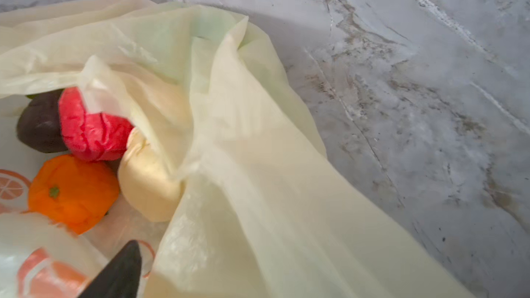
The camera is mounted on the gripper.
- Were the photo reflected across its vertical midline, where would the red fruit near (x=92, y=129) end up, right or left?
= right
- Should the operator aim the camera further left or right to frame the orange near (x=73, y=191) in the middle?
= left
